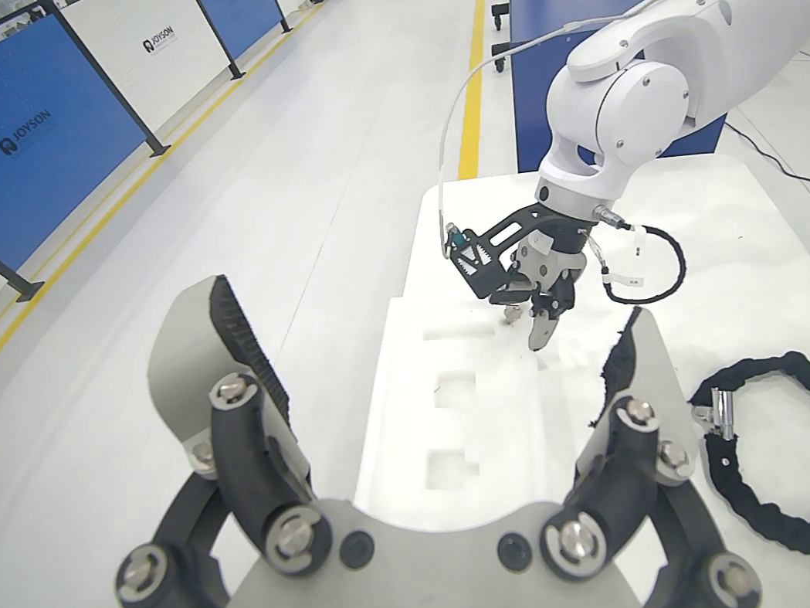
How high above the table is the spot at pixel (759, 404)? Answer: 0.0 centimeters.
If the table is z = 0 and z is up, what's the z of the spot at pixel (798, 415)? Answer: 0.0 centimeters.
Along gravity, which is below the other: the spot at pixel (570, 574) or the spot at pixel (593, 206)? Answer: The spot at pixel (593, 206).
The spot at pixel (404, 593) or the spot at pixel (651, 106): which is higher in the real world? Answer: The spot at pixel (404, 593).
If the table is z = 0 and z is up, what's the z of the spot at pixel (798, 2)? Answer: 34.7 centimeters.
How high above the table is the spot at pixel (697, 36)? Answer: 33.3 centimeters.
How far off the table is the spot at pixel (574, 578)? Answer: 37.2 centimeters.
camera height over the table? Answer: 44.2 centimeters.
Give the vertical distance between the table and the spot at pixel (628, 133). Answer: 28.3 centimeters.
